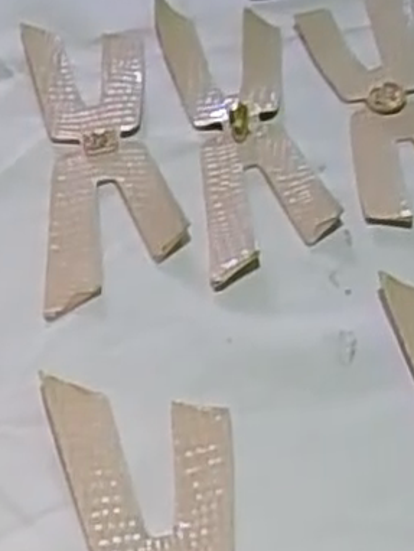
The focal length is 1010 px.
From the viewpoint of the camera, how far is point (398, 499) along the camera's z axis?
44.5cm

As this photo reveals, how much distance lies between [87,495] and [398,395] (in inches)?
6.00

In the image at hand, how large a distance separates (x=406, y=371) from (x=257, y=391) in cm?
7.3

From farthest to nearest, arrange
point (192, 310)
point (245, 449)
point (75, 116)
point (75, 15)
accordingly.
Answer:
point (75, 15)
point (75, 116)
point (192, 310)
point (245, 449)

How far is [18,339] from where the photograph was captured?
525 mm

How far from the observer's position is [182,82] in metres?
0.64

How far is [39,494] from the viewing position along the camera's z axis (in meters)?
0.47

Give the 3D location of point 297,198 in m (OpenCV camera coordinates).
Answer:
(0.051, -0.043, 0.566)

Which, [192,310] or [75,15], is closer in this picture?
[192,310]

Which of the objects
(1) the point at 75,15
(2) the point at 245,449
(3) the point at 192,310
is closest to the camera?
(2) the point at 245,449

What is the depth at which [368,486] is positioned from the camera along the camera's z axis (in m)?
0.45

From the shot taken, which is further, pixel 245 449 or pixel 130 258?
pixel 130 258

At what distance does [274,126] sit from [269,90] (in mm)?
26

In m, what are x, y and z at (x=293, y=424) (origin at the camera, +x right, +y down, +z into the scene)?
(0.041, 0.071, 0.476)

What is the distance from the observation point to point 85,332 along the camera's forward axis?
524mm

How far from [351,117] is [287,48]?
0.245ft

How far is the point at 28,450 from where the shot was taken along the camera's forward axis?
482 mm

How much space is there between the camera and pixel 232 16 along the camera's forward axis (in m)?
0.67

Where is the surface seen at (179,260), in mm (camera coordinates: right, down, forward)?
(-14, -8, 546)

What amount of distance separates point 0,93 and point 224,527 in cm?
33.1

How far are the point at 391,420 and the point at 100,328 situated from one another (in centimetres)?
15.7

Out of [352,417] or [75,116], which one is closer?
[352,417]

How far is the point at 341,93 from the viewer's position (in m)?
0.62
